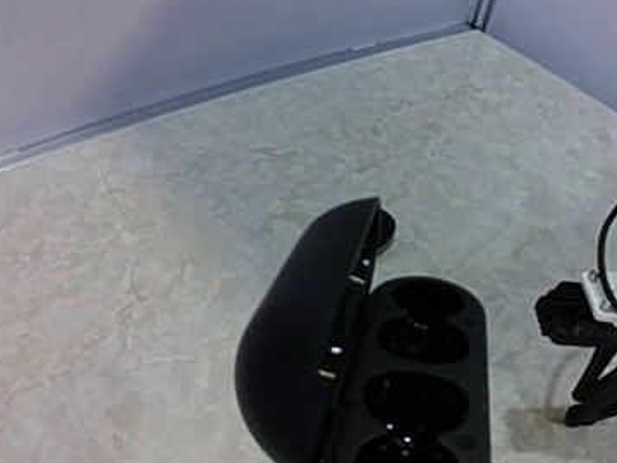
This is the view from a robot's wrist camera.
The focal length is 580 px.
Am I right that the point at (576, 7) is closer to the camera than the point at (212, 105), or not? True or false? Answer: false
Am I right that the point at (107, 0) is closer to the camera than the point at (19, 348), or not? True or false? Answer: false
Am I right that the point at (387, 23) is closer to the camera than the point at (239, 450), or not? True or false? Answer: false
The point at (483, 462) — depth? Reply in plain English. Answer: It's about 78 mm away.
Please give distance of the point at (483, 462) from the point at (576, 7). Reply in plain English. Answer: Around 935 mm, point to point.
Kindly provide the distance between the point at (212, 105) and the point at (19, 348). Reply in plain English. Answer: 356 mm or so.
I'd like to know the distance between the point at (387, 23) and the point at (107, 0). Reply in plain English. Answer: Straight line: 453 mm.
